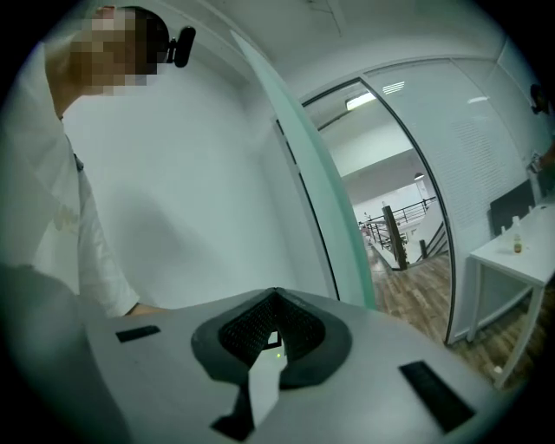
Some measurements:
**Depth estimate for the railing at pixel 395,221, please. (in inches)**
around 69.5 in

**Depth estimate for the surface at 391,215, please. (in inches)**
around 70.6 in

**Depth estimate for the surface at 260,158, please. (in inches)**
around 43.7 in

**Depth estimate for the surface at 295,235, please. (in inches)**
around 38.1 in

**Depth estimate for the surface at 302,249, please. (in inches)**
around 37.2 in

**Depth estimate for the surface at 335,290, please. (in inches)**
around 32.3 in

